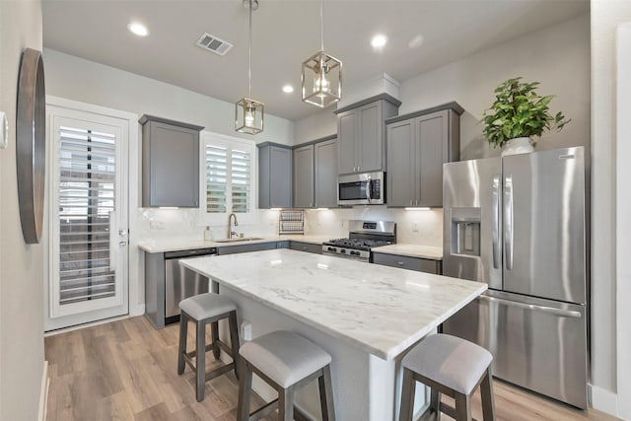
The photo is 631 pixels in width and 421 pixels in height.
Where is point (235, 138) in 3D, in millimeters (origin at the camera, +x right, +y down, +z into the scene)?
(-1262, -1130, 4492)

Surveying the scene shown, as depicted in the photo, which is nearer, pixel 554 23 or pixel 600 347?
pixel 600 347

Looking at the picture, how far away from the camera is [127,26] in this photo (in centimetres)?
270

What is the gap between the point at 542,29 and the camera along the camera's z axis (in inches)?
108

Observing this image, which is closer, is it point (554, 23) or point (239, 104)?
point (239, 104)

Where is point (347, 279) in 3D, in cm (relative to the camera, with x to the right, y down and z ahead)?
(20, 42, 175)

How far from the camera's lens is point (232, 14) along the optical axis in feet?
8.29

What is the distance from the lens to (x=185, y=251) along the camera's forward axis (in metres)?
3.45

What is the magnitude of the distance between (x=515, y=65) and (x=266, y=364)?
3.54 meters

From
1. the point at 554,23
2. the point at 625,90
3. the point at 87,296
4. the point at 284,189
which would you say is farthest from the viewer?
the point at 284,189

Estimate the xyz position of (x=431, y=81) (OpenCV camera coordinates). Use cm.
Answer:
(144, -161, 355)

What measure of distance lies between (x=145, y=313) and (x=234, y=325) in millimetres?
2199

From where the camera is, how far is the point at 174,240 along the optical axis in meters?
3.92

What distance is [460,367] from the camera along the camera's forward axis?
1297mm

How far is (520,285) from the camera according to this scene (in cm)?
222

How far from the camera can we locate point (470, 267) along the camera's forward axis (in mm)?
2496

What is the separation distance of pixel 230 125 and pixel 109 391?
3613 millimetres

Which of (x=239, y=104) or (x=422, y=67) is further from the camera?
(x=422, y=67)

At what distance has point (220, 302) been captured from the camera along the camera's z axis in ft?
6.98

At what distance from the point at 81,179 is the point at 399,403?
12.2 feet

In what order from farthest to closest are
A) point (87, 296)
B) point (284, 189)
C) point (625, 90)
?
point (284, 189), point (87, 296), point (625, 90)

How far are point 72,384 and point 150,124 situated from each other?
269 centimetres

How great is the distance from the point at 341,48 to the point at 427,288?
8.68 ft
